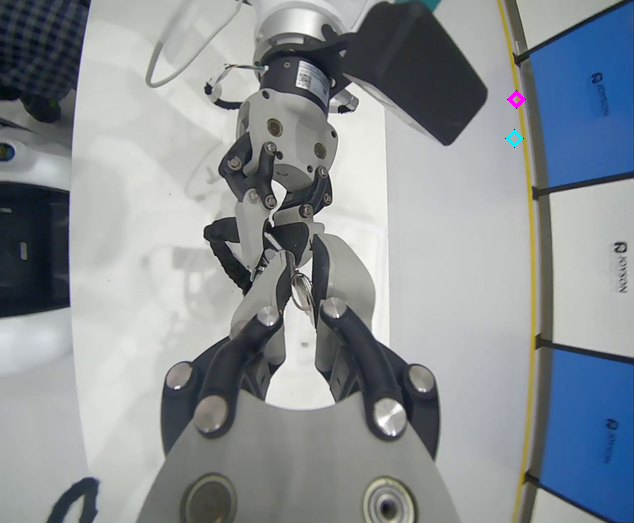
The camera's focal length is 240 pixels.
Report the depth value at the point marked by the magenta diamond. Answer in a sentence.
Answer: The camera is separated from the point marked by the magenta diamond by 202 cm.
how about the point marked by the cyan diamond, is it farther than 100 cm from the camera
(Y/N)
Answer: Y
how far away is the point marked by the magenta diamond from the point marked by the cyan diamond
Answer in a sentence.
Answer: The point marked by the cyan diamond and the point marked by the magenta diamond are 41 cm apart.
